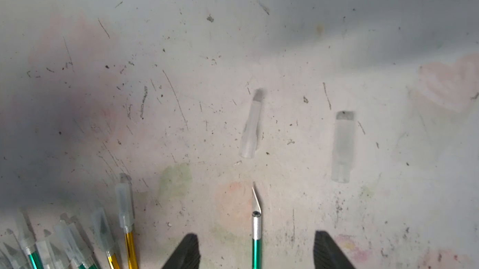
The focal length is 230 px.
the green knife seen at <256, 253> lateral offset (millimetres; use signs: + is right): 5
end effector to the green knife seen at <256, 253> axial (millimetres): 68
